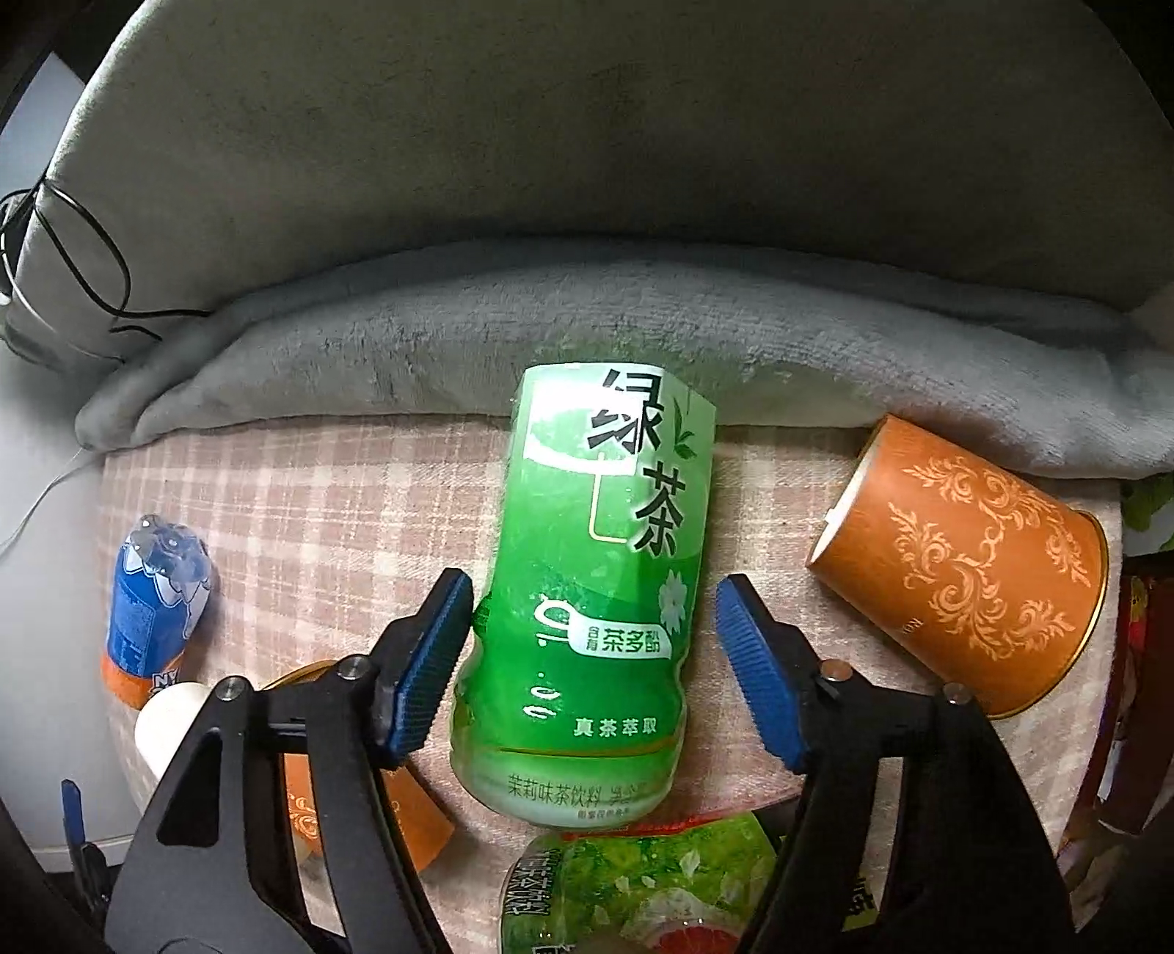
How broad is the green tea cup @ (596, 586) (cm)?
5.3 cm
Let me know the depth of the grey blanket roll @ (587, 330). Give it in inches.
5.0 in
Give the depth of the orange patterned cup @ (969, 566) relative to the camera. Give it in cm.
7.8 cm
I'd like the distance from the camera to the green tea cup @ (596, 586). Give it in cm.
10.0 cm
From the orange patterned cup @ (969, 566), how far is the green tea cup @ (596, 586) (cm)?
9.3 cm
